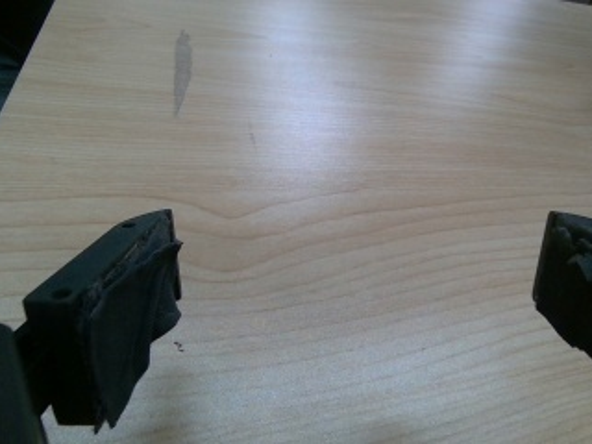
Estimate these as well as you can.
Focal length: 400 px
the spot at pixel (563, 56) depth (from camera) - 352 millimeters
the spot at pixel (476, 252) / the spot at pixel (505, 250) distance - 15 millimeters
the spot at pixel (61, 365) distance to camera - 65 millimeters
depth of the spot at pixel (476, 252) - 167 millimeters
camera distance difference the spot at pixel (117, 19) vs the spot at pixel (454, 211) - 72 millimeters
distance from camera to the spot at pixel (535, 147) - 235 millimeters
line length the spot at pixel (61, 365) to the spot at pixel (563, 56) - 438 millimeters
the spot at pixel (505, 250) range from camera - 170 millimeters
